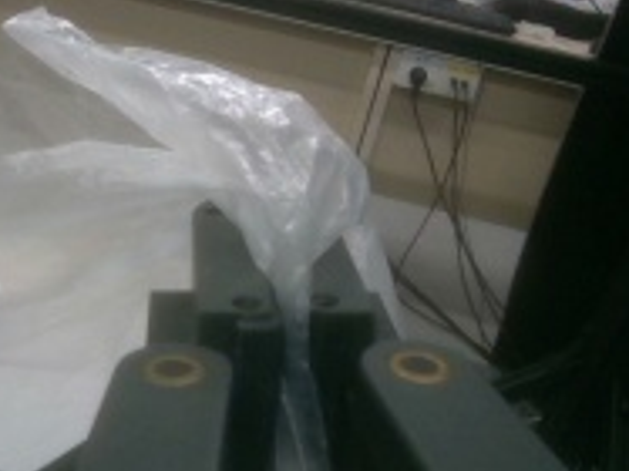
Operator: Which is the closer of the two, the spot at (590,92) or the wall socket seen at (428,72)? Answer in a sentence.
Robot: Looking at the spot at (590,92) and the wall socket seen at (428,72), the camera sits closer to the spot at (590,92).
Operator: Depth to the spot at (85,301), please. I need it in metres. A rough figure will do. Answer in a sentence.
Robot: The spot at (85,301) has a depth from the camera of 0.17 m.
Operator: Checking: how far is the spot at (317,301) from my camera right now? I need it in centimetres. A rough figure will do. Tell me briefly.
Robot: The spot at (317,301) sits 9 cm from the camera.
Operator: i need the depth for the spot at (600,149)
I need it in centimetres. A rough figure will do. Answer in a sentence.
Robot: From the lens, the spot at (600,149) is about 131 cm away.
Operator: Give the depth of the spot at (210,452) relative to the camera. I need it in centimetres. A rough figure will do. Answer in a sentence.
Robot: In camera coordinates, the spot at (210,452) has a depth of 6 cm.
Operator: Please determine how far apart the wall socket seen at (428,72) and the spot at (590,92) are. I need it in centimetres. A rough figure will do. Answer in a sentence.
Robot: The vector from the wall socket seen at (428,72) to the spot at (590,92) has a length of 44 cm.
